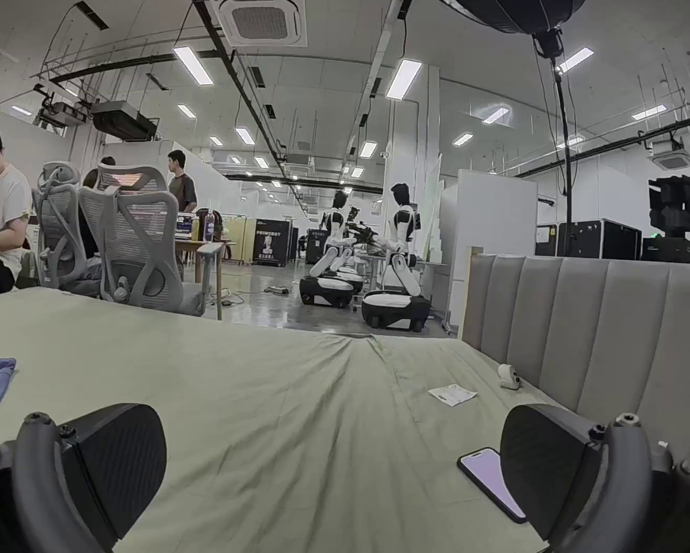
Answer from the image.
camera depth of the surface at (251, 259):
6.69 m.
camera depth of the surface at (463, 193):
2.97 m.
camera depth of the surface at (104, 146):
5.19 m.
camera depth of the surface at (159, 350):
0.68 m.
